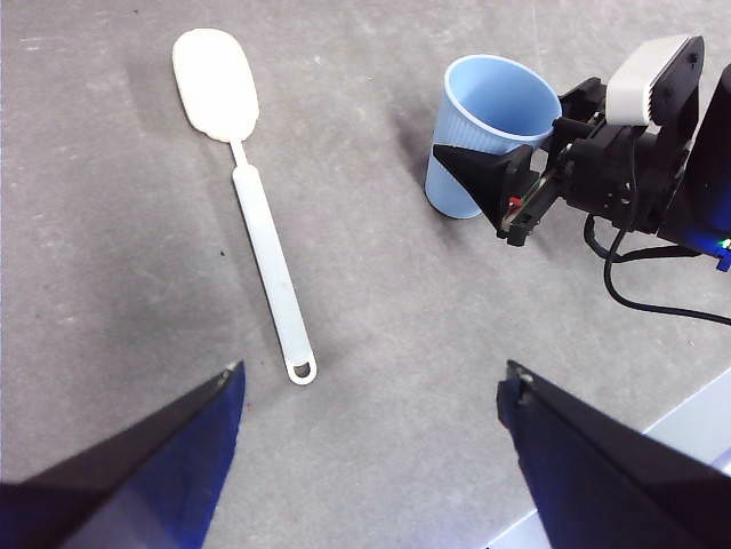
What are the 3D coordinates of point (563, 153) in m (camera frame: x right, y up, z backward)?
(0.121, 0.078, -0.334)

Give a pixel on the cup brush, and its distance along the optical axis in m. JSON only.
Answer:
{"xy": [254, 195], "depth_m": 0.389}

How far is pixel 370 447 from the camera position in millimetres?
346

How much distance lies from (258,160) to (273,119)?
0.05 meters

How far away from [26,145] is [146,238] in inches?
4.36

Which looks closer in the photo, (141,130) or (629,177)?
(629,177)

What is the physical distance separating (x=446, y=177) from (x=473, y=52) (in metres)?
0.23

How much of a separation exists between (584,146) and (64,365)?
34.4cm

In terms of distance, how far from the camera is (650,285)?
48.3cm

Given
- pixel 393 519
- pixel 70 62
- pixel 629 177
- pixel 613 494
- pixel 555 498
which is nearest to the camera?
pixel 613 494

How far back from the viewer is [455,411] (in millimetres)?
374

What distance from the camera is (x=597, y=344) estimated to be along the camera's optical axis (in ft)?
1.43

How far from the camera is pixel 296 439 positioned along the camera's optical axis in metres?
0.33

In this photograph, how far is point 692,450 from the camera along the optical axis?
1.371 ft

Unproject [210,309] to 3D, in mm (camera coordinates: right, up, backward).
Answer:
(-112, -23, -356)

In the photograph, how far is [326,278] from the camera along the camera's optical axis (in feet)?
1.29

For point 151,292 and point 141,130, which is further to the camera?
point 141,130

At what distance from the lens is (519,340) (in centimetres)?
41.6
